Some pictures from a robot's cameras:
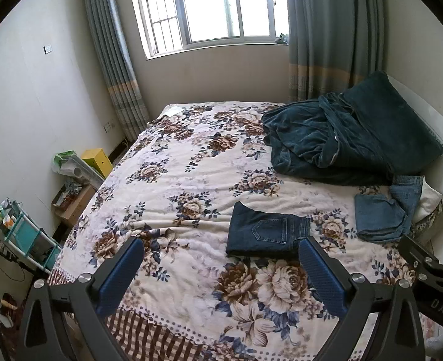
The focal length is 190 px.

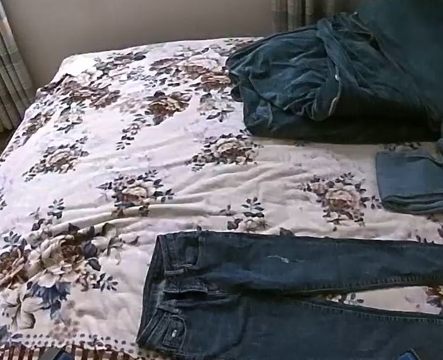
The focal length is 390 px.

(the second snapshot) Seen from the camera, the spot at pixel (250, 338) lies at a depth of 75 cm.
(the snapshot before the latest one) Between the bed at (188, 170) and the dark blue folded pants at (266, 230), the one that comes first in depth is the dark blue folded pants.
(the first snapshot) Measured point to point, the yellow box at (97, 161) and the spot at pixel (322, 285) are 191 cm apart.
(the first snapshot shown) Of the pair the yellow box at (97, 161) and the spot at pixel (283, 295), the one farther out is the yellow box at (97, 161).
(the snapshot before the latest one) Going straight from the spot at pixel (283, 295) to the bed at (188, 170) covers 71 cm.
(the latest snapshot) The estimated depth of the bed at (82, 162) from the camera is 124 cm.
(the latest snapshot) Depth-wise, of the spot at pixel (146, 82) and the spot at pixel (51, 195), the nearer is the spot at pixel (51, 195).
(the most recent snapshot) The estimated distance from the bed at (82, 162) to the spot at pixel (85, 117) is 28 cm.
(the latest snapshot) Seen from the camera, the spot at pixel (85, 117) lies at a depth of 145 cm.
